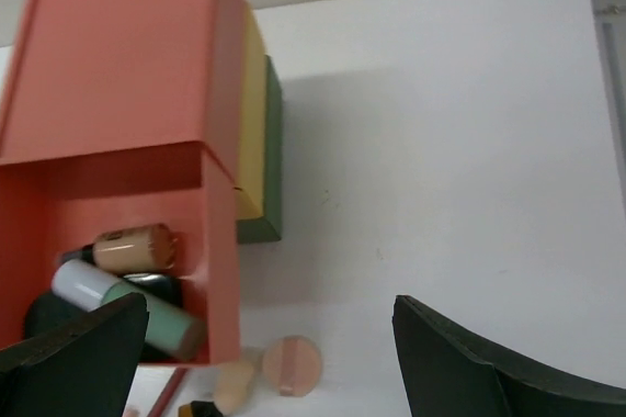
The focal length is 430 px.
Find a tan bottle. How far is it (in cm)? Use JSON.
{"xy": [145, 248], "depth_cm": 31.9}
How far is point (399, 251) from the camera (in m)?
0.45
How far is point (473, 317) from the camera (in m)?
0.41
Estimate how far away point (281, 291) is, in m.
0.47
